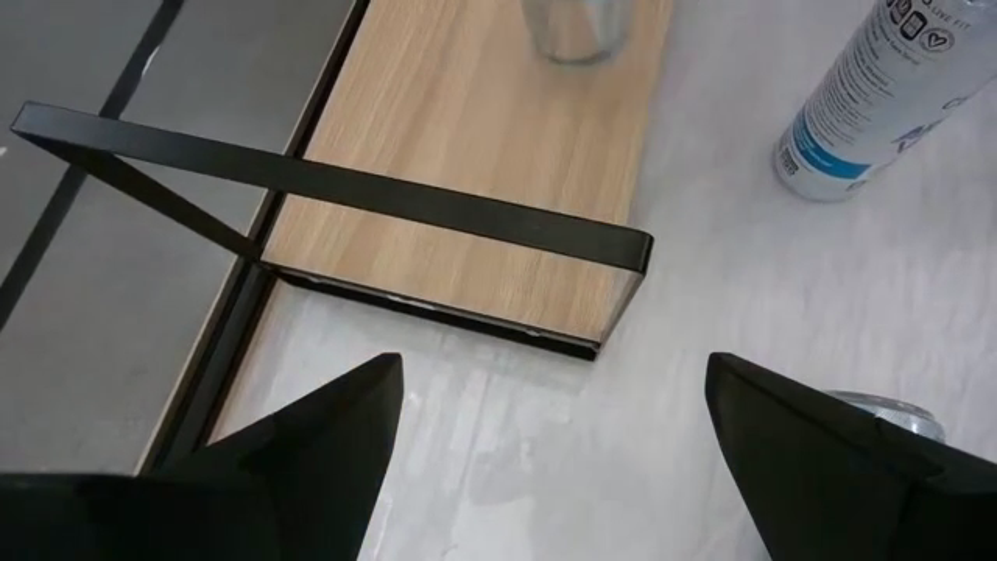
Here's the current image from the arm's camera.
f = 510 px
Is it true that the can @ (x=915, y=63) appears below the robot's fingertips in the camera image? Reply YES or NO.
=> NO.
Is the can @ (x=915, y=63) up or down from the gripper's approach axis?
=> Up.
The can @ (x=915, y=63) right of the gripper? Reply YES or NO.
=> YES.
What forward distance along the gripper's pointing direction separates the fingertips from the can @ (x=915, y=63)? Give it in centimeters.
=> 12.5 cm.
